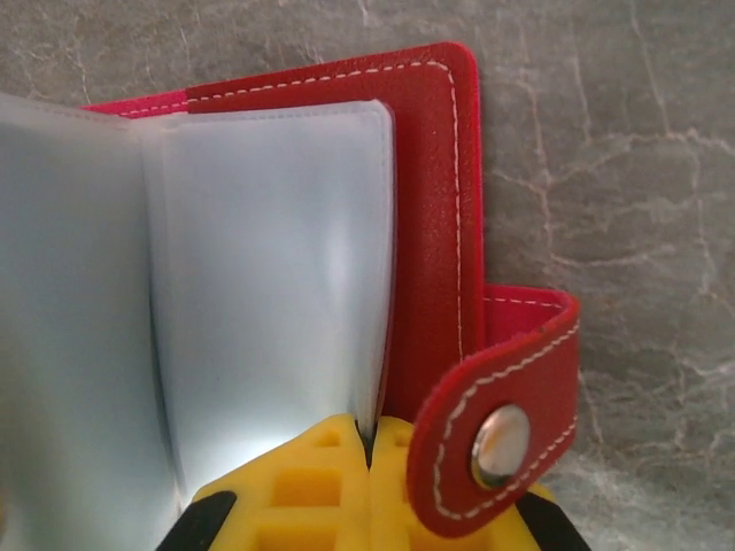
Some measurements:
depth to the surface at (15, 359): 7.7 centimetres
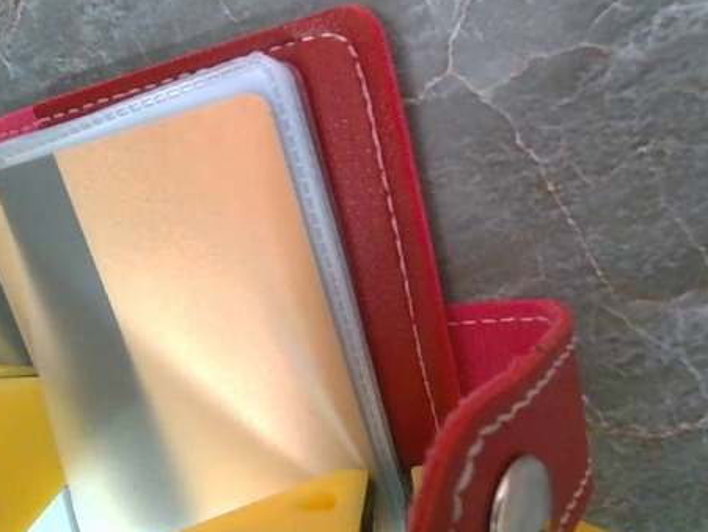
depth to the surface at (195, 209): 8.7 centimetres
